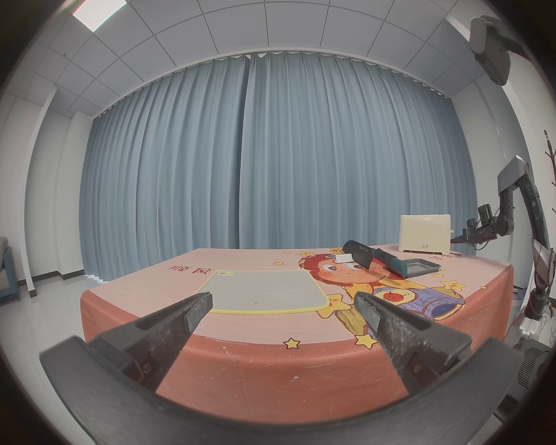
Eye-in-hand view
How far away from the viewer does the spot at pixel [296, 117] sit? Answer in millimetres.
Roughly 1188 millimetres.
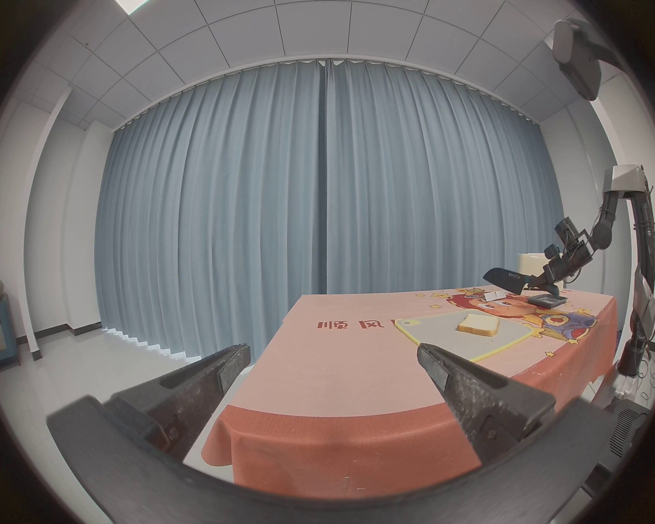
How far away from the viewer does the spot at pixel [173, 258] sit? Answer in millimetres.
Roughly 1190 millimetres.
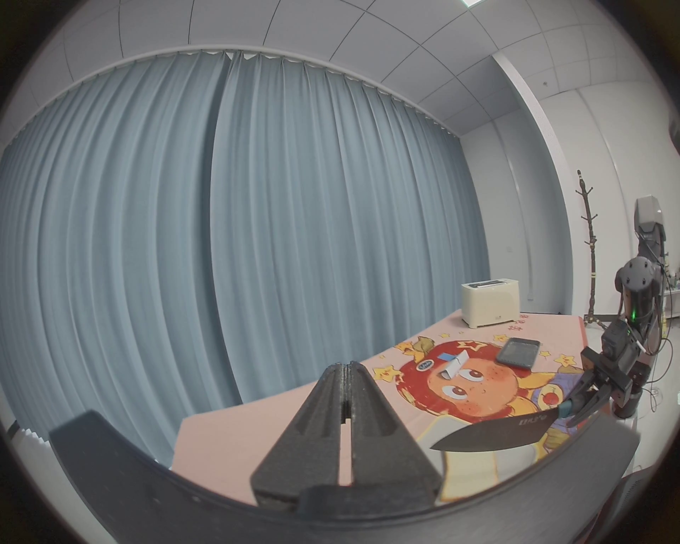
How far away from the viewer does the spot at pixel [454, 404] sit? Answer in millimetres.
Roughly 284 millimetres.
